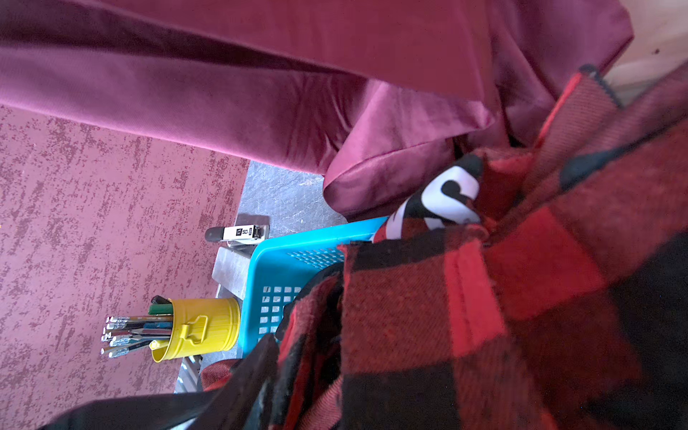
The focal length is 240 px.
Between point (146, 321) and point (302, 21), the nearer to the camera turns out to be point (302, 21).
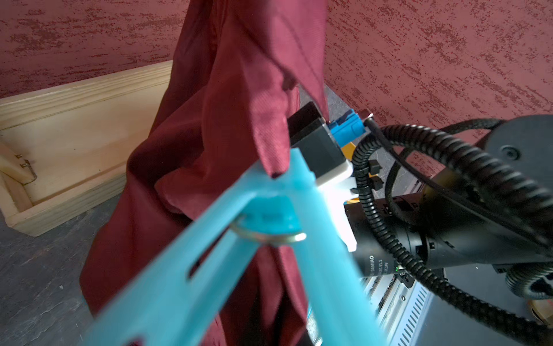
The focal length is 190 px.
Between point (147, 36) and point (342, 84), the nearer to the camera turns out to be point (147, 36).
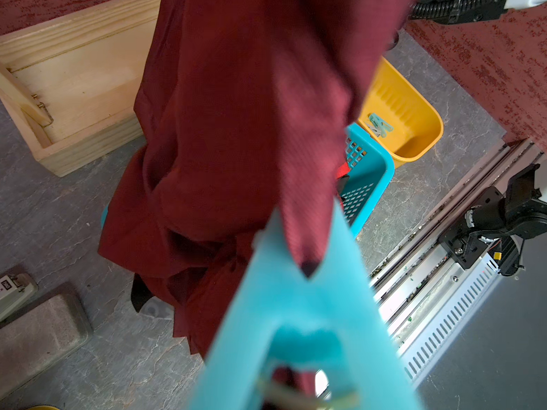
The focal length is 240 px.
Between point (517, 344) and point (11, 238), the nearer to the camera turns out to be point (11, 238).
